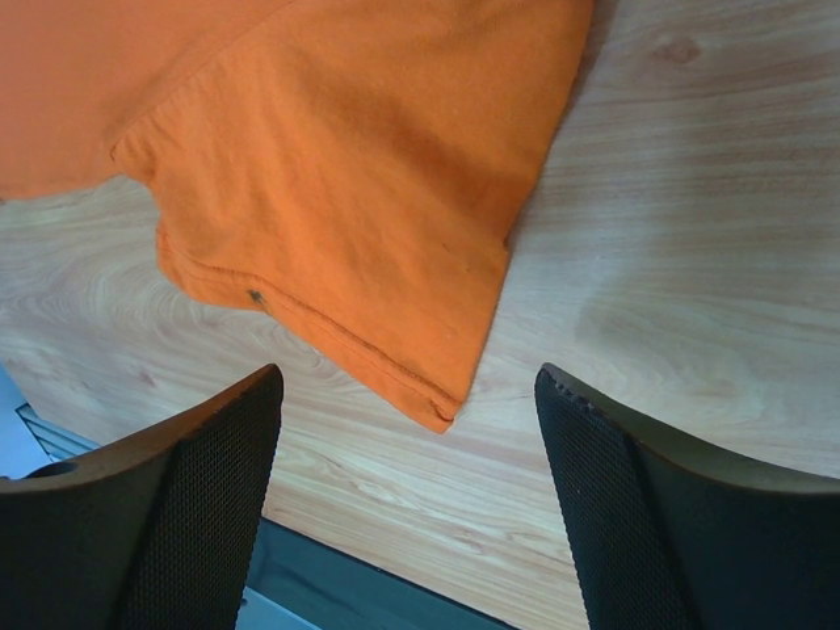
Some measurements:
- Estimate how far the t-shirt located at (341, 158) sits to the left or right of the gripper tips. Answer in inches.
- 0.9 in left
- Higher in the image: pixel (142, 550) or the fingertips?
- the fingertips
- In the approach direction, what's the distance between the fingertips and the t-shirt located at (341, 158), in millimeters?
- approx. 71 mm
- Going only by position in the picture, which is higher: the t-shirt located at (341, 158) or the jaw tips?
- the t-shirt located at (341, 158)
